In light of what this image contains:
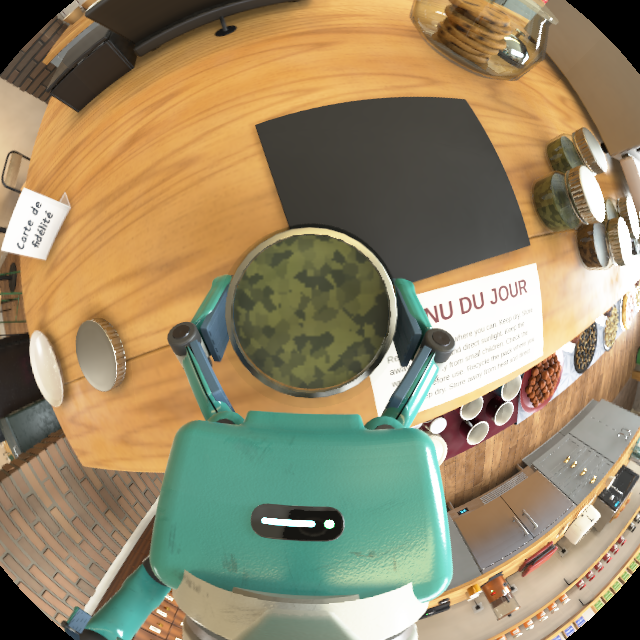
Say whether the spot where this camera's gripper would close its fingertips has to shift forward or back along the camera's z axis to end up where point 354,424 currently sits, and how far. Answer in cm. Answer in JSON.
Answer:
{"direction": "back", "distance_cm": 7.6}

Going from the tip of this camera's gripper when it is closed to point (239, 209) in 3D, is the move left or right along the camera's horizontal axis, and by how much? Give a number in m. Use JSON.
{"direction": "left", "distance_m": 0.058}

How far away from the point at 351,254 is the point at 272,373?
7.4cm

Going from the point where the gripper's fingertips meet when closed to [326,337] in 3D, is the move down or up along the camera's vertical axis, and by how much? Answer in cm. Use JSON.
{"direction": "down", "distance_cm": 2.2}

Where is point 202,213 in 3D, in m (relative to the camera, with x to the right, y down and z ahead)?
(-0.094, -0.086, 0.167)

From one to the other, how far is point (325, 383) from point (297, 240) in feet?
0.247

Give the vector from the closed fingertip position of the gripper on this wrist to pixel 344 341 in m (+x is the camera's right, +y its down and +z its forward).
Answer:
(0.017, 0.024, -0.013)

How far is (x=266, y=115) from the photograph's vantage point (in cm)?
15.5

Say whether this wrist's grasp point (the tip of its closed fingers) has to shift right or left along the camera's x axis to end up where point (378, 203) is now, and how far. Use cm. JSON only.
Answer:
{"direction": "right", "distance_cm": 4.8}

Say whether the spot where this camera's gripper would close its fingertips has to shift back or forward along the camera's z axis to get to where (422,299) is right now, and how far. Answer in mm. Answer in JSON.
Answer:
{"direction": "forward", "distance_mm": 41}

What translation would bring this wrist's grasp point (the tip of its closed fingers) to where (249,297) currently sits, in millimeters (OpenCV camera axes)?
(-32, 2, -16)

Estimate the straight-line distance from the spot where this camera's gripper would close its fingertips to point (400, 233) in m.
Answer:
0.088

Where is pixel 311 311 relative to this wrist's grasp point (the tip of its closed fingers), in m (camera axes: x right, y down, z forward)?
(0.000, 0.009, -0.015)

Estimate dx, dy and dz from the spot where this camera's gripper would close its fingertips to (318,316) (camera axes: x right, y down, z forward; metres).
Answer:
(0.003, 0.011, -0.014)

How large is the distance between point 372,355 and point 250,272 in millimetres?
76

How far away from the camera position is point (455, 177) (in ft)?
0.525

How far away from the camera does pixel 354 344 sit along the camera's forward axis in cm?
12.3

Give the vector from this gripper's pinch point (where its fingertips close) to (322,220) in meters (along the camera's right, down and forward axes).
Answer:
(0.006, -0.059, 0.030)

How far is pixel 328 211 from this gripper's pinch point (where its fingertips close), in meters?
0.072

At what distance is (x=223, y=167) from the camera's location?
0.530 ft
